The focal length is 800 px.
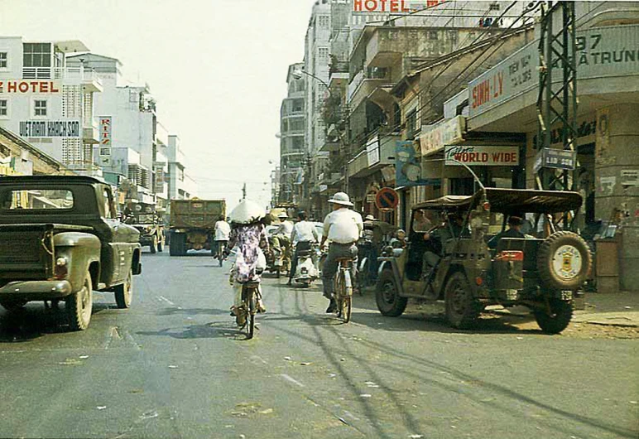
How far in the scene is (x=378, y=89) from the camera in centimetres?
3738

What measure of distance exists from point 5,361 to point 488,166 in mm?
19799

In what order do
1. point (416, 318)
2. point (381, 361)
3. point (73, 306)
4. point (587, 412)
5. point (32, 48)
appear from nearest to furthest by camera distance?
point (587, 412)
point (381, 361)
point (73, 306)
point (416, 318)
point (32, 48)

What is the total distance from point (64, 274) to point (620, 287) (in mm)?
11673

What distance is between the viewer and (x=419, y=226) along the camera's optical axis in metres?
12.8

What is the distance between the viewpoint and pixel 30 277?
9.34 metres

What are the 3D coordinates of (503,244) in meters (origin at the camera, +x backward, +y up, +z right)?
(-10.30, -0.33, 2.39)

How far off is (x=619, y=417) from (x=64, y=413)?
403cm

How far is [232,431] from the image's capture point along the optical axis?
5.29 meters

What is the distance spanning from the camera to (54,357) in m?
8.07

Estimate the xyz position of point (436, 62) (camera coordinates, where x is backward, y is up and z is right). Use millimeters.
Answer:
(-31234, 6161, 4600)

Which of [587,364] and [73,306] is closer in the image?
[587,364]

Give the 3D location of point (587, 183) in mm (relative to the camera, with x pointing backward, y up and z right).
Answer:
(-19609, 888, 6603)

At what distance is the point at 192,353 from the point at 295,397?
7.75ft

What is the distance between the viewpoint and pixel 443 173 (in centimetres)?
2723

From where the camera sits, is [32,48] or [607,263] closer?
[607,263]

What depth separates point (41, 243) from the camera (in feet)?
30.2

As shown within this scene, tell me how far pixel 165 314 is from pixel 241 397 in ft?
19.9

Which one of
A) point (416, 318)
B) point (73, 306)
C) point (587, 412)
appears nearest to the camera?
point (587, 412)

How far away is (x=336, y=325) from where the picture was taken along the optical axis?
427 inches

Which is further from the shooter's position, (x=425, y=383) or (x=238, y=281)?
(x=238, y=281)

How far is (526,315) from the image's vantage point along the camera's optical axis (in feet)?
40.7

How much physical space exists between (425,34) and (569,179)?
23685 mm
